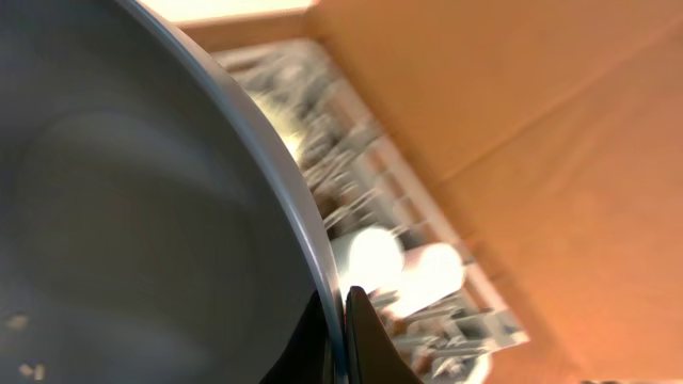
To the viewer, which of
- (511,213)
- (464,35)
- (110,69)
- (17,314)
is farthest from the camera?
(511,213)

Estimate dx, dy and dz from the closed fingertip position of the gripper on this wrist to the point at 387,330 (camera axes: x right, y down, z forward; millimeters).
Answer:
(62, 139, 334)

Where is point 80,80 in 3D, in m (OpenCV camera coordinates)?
(-0.079, -0.034, 0.105)

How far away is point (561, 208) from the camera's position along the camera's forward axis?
0.48 meters

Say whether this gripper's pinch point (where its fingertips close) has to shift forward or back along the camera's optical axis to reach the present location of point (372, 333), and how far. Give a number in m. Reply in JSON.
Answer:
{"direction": "back", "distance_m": 0.024}

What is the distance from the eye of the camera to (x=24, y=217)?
129 millimetres

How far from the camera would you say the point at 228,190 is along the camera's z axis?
11.0 centimetres

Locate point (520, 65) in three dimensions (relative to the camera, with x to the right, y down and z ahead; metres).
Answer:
(0.236, -0.161, 0.445)

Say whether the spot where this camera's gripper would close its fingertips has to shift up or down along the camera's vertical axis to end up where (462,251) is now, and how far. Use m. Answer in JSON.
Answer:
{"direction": "down", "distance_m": 0.040}

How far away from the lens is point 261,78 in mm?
452

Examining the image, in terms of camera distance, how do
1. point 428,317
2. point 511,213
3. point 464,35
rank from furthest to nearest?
point 511,213, point 464,35, point 428,317

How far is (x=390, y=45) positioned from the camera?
1.864 feet

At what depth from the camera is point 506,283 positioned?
0.58 m

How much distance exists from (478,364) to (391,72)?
45.9cm

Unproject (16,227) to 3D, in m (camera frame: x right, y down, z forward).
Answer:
(-0.122, 0.014, 0.131)

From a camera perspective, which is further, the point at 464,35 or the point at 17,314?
the point at 464,35

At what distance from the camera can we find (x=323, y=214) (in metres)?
0.46

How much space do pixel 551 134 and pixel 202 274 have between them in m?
0.48

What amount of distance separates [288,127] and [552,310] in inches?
20.14

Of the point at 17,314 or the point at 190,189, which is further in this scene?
the point at 17,314

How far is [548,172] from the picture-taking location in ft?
1.56

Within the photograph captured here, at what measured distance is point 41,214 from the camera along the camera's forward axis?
12.8 cm

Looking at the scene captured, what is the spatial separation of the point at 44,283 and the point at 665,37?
52.7 cm

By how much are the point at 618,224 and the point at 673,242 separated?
5.4 centimetres

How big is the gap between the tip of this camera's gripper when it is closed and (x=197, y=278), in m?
0.06

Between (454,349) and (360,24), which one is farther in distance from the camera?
(360,24)

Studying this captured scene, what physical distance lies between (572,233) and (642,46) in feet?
0.81
